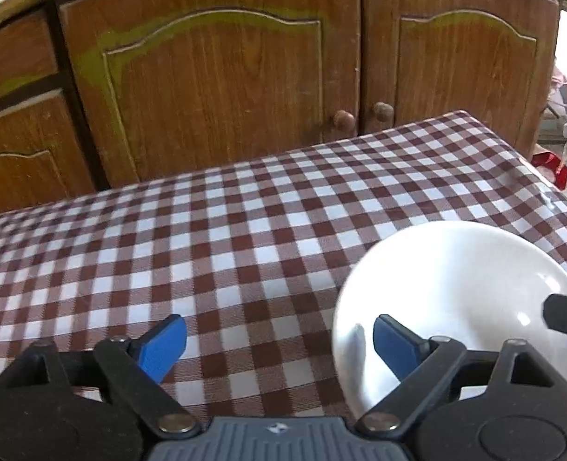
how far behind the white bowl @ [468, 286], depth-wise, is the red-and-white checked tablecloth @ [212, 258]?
roughly 5.8 cm

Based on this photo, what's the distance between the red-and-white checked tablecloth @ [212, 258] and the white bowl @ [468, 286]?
roughly 17.1 cm

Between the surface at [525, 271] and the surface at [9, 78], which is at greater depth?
the surface at [9, 78]

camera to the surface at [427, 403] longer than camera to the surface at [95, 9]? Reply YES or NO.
NO

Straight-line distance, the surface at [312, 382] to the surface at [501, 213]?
roughly 22.0 cm

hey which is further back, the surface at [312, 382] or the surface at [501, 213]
the surface at [501, 213]

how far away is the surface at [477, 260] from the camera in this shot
roughly 18.1 cm

